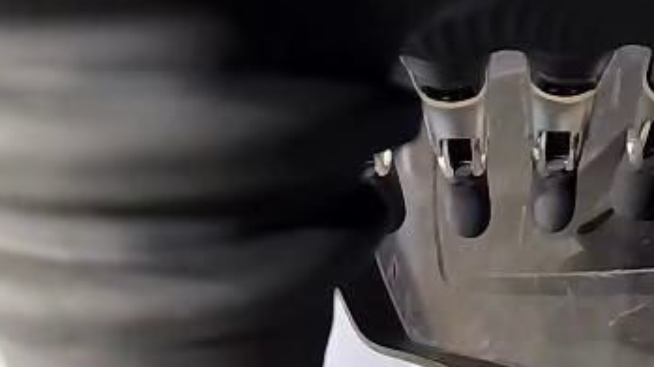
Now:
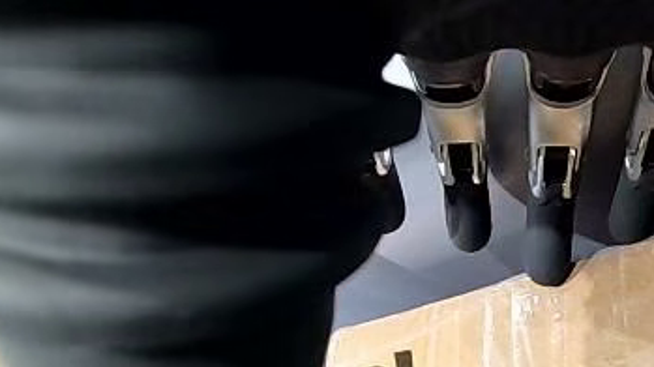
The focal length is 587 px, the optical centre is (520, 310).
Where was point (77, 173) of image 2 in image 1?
on the gripper
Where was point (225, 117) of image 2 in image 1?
on the gripper
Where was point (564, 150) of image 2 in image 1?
on the gripper
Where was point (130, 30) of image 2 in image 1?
on the gripper
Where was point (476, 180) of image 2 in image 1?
on the gripper
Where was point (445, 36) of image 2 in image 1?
on the gripper
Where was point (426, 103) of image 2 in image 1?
on the gripper
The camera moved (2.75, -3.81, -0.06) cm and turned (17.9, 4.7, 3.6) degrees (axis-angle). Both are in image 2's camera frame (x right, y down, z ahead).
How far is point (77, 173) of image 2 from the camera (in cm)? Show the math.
In image 1: it moves with the camera, so can't triangulate
Depth ≈ 4.4 cm
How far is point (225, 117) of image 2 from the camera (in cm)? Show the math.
In image 1: it moves with the camera, so can't triangulate
Depth ≈ 4.7 cm
